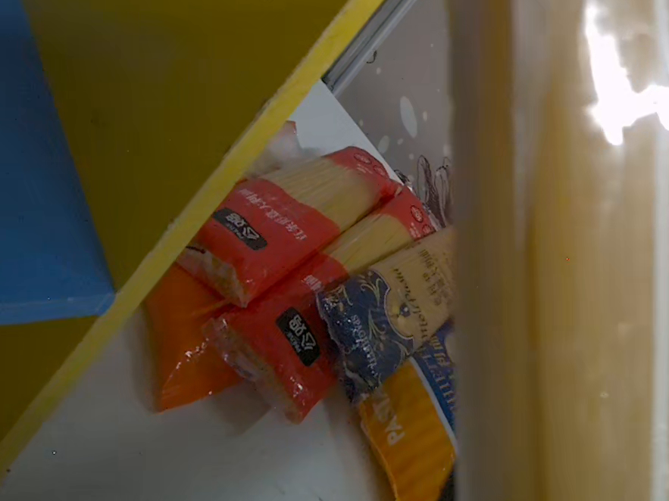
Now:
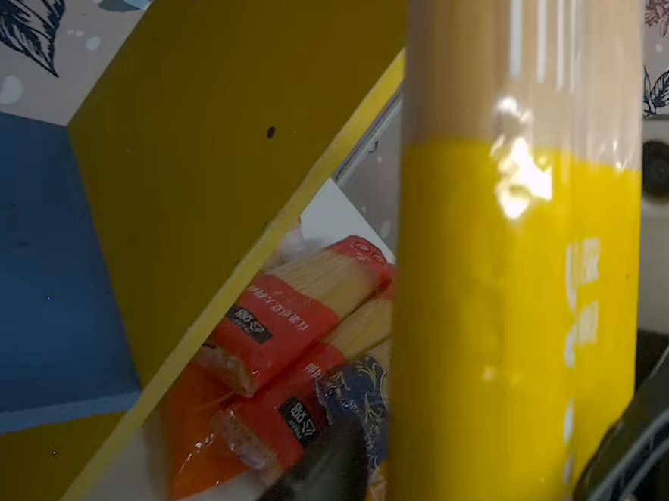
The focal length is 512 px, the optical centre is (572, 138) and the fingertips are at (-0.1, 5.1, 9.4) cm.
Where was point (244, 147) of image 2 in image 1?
[235, 10]
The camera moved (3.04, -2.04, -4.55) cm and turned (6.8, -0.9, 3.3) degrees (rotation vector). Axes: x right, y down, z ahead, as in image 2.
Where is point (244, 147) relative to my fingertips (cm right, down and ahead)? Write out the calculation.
Match in image 1: (235, 10)
Lens distortion: small, but non-square pixels can throw off triangulation
Depth: about 26.0 cm
Right of the camera = (x - centre x) * depth / focal length = (244 - 572) * 26.0 / 512 = -16.7 cm
Down from the camera = (y - centre y) * depth / focal length = (147 - 138) * 26.0 / 512 = 0.5 cm
Offset = (right, down, depth) - fingertips = (-16.7, 0.5, 26.0) - (-0.1, 5.1, 9.4) = (-16.6, -4.6, 16.6) cm
Between the fingers? no
